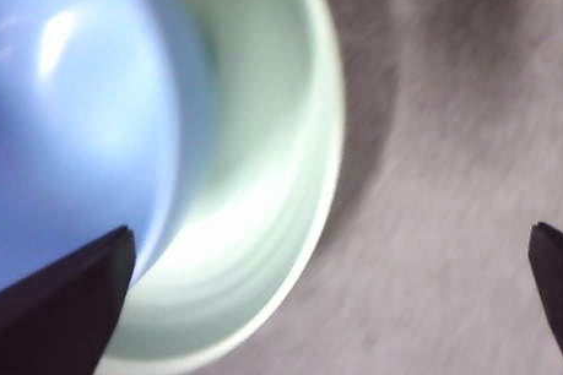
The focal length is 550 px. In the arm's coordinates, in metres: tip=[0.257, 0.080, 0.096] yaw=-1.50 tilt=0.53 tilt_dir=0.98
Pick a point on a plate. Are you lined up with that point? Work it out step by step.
Plate: at (261, 123)
Where the gripper would land: (422, 186)
Offset right in the picture ≈ -0.060 m
Offset up in the picture ≈ 0.019 m
Picture right, in the arm's axes = (cos(yaw), sin(yaw)) = (cos(-1.50), sin(-1.50)) = (0.071, -0.997)
Picture up, in the arm's axes = (-sin(yaw), cos(yaw)) = (0.997, 0.071)
Move = offset right · picture right + offset up · picture up = -0.060 · (0.071, -0.997) + 0.019 · (0.997, 0.071) = (0.015, 0.061) m
Target = tip + move = (0.257, 0.080) + (0.015, 0.061) = (0.272, 0.141) m
Length of the move = √(0.015² + 0.061²) = 0.063 m
Lined up (within 0.02 m)? 0.063 ≥ 0.02, so no
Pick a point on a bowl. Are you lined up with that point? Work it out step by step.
Bowl: at (34, 87)
Where the gripper would land: (422, 186)
Offset right in the picture ≈ -0.164 m
Offset up in the picture ≈ 0.031 m
Picture right, in the arm's axes = (cos(yaw), sin(yaw)) = (cos(-1.50), sin(-1.50)) = (0.071, -0.997)
Picture up, in the arm's axes = (-sin(yaw), cos(yaw)) = (0.997, 0.071)
Move = offset right · picture right + offset up · picture up = -0.164 · (0.071, -0.997) + 0.031 · (0.997, 0.071) = (0.019, 0.166) m
Target = tip + move = (0.257, 0.080) + (0.019, 0.166) = (0.276, 0.246) m
Length of the move = √(0.019² + 0.166²) = 0.167 m
Lined up (within 0.02 m)? 0.167 ≥ 0.02, so no
